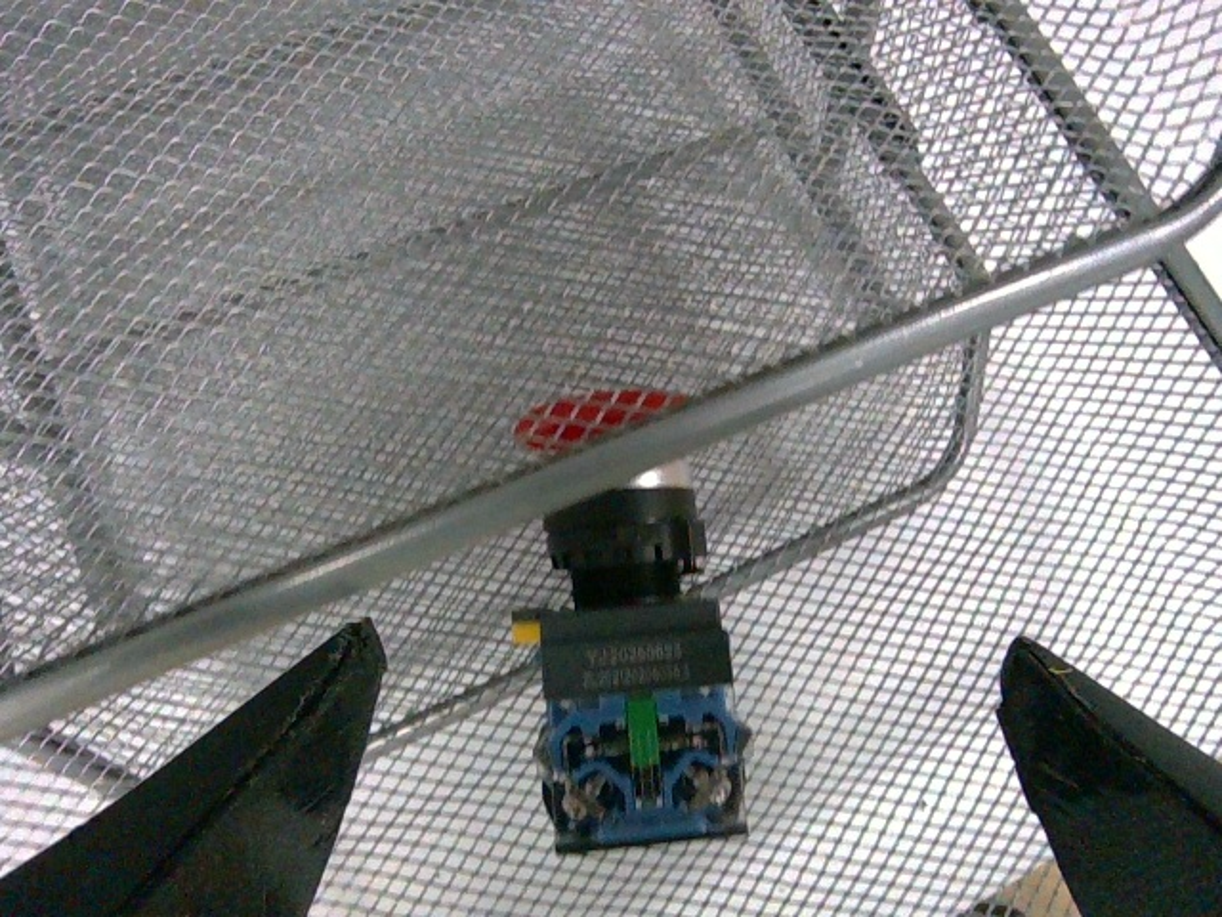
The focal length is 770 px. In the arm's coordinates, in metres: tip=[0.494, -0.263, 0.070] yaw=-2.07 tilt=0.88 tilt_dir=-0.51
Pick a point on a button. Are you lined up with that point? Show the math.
Button: pixel (640, 717)
Spot straight below the gripper: (655, 657)
Offset right in the image ~ -0.002 m
Offset up in the image ~ -0.009 m
Image right, in the arm's axes = (cos(yaw), sin(yaw)) = (cos(-2.07), sin(-2.07)) = (-0.479, -0.878)
Image up, in the arm's axes = (-sin(yaw), cos(yaw)) = (0.878, -0.479)
Move = offset right * image right + offset up * image up = -0.002 * (-0.479, -0.878) + (-0.009) * (0.878, -0.479) = (-0.007, 0.006) m
Target = tip + move = (0.494, -0.263) + (-0.007, 0.006) = (0.487, -0.257) m
Distance to move = sqrt((-0.007)**2 + 0.006**2) = 0.009 m
Lined up (within 0.02 m)? 0.009 < 0.02, so yes
